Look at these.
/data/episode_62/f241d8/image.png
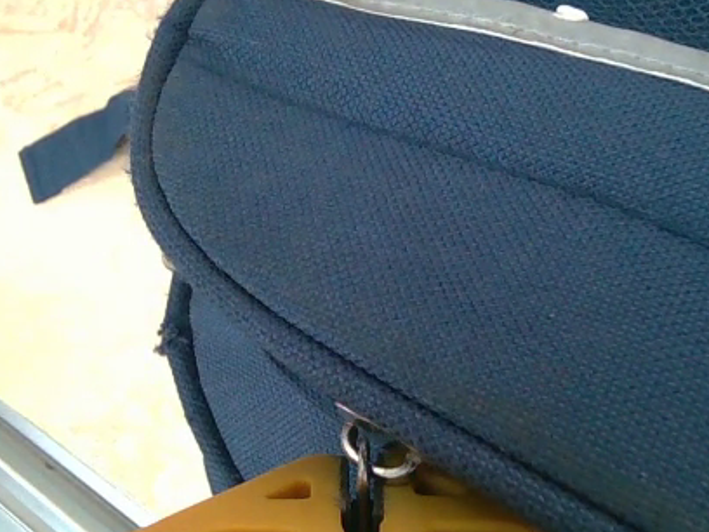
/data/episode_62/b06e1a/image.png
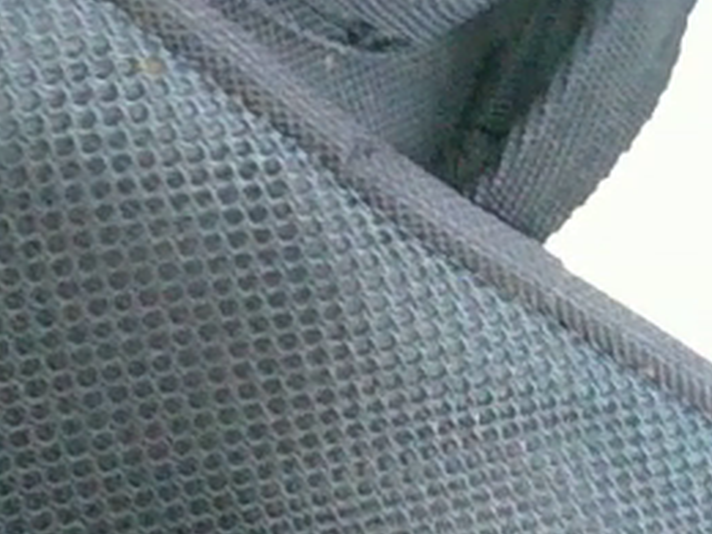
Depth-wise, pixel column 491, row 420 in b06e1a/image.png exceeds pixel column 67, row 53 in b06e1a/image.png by 0.024 meters.
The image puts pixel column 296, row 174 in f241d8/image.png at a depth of 0.092 meters.
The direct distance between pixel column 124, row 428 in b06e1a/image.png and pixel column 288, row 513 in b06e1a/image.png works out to 0.021 meters.
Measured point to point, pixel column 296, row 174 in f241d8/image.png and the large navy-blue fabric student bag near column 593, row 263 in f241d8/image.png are 0.040 meters apart.
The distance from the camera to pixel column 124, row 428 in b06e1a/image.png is 0.102 meters.
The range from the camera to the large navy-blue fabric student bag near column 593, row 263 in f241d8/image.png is 0.076 meters.
